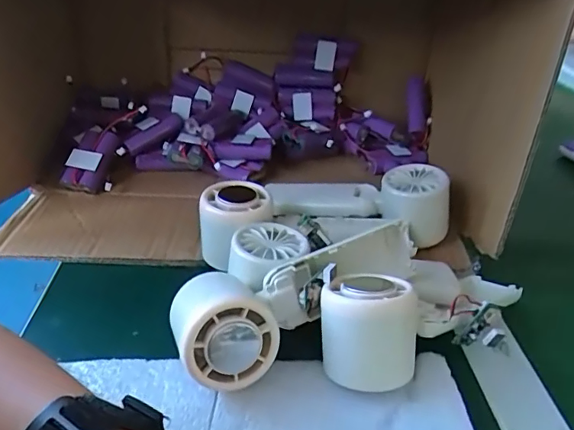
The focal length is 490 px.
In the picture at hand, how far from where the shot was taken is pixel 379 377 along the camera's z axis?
275 millimetres

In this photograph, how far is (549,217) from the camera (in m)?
0.658

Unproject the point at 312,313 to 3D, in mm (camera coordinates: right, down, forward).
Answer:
(17, 65, 322)

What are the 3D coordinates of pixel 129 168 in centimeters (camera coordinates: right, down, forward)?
(-16.7, -5.0, 52.2)

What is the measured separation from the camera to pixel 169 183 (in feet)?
1.676

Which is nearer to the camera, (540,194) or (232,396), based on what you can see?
(232,396)

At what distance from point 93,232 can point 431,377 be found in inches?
11.76

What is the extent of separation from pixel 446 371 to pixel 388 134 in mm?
302

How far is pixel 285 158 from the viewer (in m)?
0.547

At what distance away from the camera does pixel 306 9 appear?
1.405ft

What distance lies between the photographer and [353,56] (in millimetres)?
537

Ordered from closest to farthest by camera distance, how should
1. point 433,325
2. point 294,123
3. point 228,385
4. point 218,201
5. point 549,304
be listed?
1. point 228,385
2. point 433,325
3. point 218,201
4. point 294,123
5. point 549,304

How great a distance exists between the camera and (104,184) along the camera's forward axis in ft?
1.554

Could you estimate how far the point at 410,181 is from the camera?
1.346 ft

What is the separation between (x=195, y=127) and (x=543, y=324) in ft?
1.700

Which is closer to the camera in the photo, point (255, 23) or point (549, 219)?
point (255, 23)

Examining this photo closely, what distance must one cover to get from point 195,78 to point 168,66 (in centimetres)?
3.3

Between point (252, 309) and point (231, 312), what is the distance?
0.039ft

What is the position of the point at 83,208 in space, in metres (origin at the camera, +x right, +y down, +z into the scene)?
(-0.190, -0.006, 0.460)

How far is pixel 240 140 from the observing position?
51.3cm

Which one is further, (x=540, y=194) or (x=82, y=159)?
(x=540, y=194)

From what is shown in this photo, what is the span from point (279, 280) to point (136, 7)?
366 millimetres

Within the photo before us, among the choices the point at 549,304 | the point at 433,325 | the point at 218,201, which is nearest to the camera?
the point at 433,325
